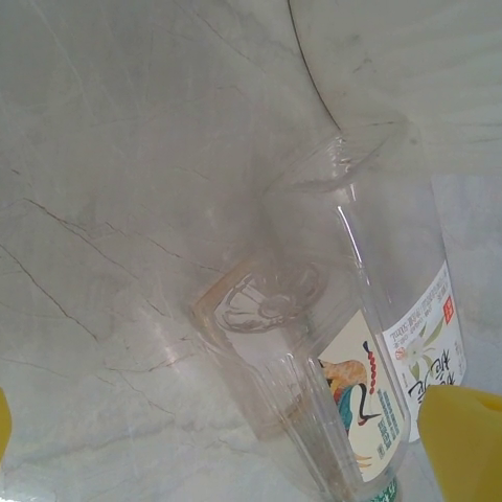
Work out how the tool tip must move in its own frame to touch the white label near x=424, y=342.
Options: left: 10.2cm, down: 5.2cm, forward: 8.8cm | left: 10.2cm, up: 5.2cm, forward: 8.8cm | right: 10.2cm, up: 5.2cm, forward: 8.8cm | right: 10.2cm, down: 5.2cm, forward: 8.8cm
right: 10.2cm, down: 5.2cm, forward: 8.8cm
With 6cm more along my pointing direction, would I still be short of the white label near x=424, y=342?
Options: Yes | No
Yes
